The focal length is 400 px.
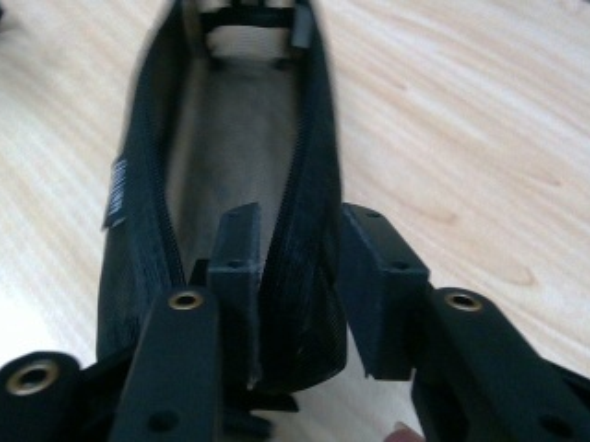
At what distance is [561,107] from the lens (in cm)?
25.6

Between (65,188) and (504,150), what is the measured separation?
0.23 m

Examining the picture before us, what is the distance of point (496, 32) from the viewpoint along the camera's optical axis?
293mm

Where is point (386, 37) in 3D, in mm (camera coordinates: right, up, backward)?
(61, 125, -277)

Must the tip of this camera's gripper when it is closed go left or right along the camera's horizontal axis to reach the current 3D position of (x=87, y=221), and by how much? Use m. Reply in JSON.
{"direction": "left", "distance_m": 0.095}

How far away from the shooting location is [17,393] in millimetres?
52

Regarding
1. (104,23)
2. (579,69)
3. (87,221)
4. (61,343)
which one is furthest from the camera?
(579,69)

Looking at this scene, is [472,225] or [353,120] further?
[353,120]

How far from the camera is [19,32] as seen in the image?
244 mm

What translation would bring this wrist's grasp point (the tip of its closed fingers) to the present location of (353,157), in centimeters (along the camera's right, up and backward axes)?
(3.2, 4.0, -10.4)

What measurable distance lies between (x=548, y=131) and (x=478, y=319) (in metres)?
0.22

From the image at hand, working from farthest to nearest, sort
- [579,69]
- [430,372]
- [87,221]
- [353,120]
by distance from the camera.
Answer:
[579,69], [353,120], [87,221], [430,372]

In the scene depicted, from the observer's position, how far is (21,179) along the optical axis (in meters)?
0.19

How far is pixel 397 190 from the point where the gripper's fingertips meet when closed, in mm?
111

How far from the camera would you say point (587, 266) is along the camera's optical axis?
197 mm

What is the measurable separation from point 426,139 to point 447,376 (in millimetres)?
186

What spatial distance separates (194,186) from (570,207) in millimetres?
190

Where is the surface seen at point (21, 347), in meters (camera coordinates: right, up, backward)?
(-0.106, -0.049, -0.146)

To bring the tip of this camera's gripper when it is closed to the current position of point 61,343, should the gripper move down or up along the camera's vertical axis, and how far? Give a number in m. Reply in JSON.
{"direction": "down", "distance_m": 0.042}

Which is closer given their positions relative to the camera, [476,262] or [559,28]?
[476,262]

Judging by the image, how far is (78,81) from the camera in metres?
0.23

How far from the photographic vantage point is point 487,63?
0.893 ft

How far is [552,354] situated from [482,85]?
16.5 centimetres

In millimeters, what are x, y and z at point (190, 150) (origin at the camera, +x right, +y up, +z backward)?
(-55, 37, -208)

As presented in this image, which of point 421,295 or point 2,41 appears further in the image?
point 2,41

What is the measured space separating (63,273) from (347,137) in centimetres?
15.7

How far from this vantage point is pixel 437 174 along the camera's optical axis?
8.55 inches
